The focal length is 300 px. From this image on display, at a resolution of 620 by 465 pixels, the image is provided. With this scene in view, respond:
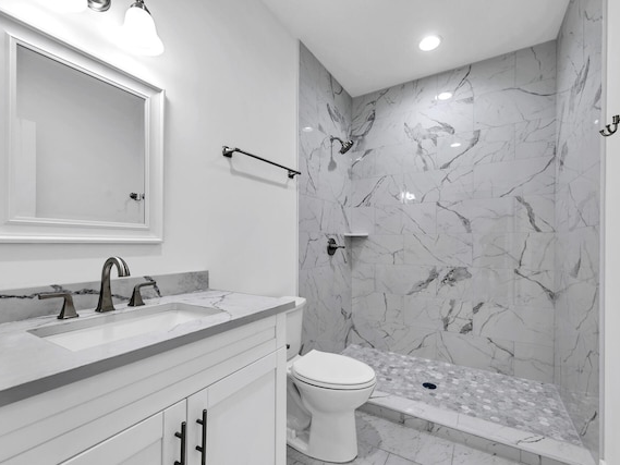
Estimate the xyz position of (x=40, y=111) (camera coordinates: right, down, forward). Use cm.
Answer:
(-89, -40, 102)

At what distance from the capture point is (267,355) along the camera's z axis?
1.11 meters

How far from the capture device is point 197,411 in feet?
2.80

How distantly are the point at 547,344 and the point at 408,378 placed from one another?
3.56 feet

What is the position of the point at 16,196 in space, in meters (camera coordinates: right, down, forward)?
(-0.91, -0.11, 0.96)

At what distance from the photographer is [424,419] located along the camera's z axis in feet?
5.97

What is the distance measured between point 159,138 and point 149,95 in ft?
0.61

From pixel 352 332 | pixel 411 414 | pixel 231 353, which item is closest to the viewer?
pixel 231 353

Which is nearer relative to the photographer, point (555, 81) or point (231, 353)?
point (231, 353)

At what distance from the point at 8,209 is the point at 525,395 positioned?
117 inches

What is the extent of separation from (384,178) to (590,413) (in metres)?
2.17

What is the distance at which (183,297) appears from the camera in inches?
51.2

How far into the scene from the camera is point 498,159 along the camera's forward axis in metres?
2.45

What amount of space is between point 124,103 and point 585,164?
227 centimetres

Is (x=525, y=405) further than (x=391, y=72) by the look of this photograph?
No

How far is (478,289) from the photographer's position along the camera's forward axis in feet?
8.29

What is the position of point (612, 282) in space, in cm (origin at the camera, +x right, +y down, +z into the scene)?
(127, 21, 124)

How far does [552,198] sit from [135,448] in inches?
112

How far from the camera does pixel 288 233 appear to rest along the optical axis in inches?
85.9

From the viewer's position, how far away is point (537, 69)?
2.33 meters

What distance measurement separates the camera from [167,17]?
4.55 ft

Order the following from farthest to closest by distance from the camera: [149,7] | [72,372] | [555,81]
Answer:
[555,81] → [149,7] → [72,372]

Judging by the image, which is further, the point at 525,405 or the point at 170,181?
the point at 525,405
